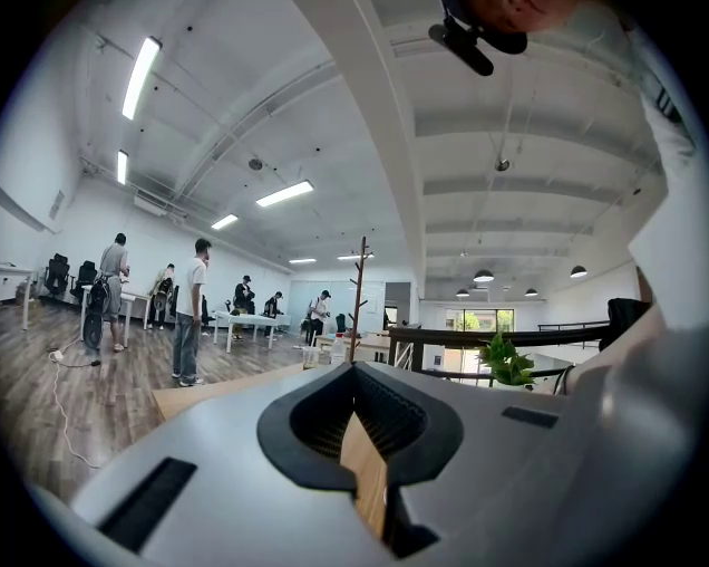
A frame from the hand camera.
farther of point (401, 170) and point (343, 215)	point (343, 215)
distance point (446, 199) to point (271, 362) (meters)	5.07
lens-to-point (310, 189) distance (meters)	2.27
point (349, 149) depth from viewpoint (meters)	2.37
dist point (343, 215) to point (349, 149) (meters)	2.06
